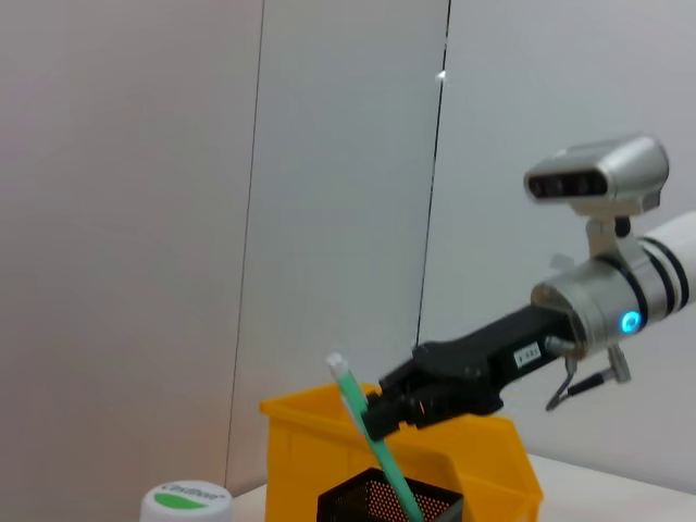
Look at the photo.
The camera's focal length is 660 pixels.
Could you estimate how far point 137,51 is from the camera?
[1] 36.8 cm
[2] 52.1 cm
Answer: [2]
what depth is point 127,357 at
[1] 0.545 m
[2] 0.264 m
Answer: [1]
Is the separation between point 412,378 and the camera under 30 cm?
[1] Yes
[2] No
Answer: [2]
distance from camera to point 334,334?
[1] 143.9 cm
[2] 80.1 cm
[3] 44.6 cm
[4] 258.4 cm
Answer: [2]
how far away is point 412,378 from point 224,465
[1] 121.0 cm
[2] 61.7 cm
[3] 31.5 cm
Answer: [3]
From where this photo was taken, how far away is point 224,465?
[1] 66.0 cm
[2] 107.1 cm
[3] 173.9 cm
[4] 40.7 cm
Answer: [1]
